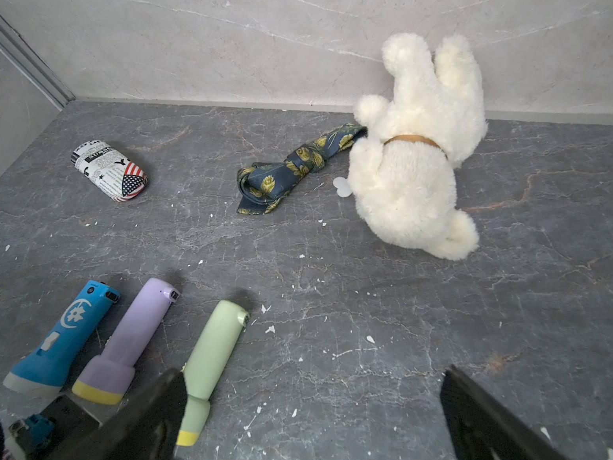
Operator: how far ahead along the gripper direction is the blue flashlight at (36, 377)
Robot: 113 mm ahead.
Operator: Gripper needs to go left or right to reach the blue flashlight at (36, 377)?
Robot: Left, I think.
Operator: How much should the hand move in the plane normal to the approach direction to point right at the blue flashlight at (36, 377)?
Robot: Go 289 mm left and 159 mm down.
